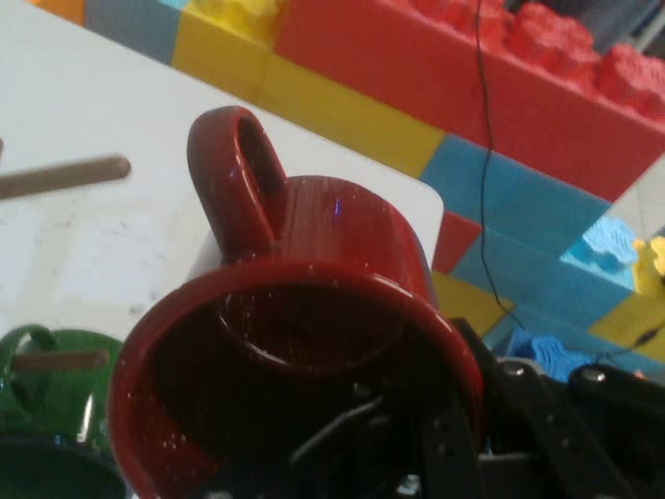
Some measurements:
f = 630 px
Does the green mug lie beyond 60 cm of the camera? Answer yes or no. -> no
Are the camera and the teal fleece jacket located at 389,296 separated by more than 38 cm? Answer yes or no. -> No teal fleece jacket in view, so I can't say.
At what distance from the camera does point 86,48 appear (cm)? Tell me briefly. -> Estimated at 67.5 cm.
